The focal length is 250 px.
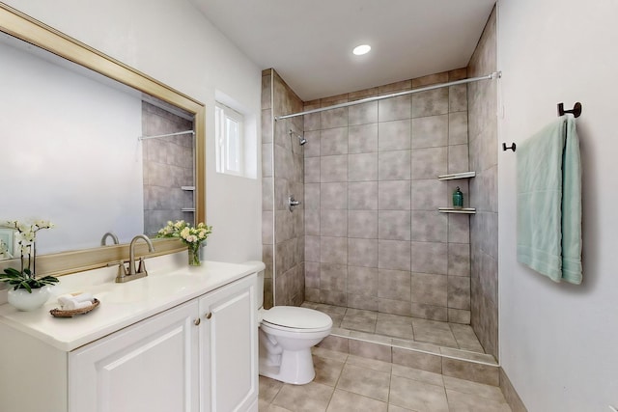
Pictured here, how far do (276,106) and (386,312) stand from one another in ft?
7.83

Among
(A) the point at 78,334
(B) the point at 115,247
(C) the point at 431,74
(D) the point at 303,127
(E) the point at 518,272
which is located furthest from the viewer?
(D) the point at 303,127

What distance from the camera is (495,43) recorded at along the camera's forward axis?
1688mm

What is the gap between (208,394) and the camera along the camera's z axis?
3.54 feet

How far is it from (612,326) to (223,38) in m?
2.52

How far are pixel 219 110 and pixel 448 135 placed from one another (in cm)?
213

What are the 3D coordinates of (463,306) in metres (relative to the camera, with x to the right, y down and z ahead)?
(1.50, 0.97, 2.45)

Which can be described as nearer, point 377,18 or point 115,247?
point 115,247

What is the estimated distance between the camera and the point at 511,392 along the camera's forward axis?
1.53 metres

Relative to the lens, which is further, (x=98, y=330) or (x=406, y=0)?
(x=406, y=0)

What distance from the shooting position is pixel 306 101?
10.2ft

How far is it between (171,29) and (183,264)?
1385 millimetres

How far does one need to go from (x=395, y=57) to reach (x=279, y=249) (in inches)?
79.3

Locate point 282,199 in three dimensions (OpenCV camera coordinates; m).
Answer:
(-0.26, -0.07, 2.51)

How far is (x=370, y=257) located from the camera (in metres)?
2.79

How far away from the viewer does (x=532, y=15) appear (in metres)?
1.24

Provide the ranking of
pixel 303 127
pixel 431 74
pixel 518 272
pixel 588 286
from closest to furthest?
pixel 588 286 < pixel 518 272 < pixel 431 74 < pixel 303 127

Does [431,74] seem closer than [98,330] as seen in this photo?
No

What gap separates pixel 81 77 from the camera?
110cm

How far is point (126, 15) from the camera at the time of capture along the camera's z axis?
124cm

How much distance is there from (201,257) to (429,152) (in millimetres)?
2282

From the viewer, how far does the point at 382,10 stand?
1.67 metres

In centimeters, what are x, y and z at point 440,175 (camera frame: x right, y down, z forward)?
(131, -31, 252)
